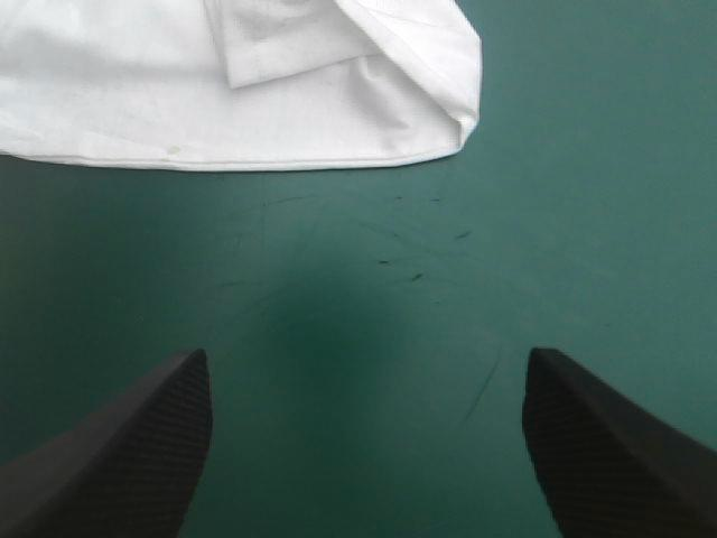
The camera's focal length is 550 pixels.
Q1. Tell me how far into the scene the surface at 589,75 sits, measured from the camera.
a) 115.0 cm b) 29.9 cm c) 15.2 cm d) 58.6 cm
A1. b)

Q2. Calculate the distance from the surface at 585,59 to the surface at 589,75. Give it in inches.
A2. 0.3 in

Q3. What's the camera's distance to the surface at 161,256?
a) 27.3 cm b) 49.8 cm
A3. a)

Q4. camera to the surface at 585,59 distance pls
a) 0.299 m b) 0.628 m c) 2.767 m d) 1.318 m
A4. a)

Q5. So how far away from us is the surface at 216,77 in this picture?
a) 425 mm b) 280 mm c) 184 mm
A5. b)

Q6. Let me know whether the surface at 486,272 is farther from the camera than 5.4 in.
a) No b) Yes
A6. b)

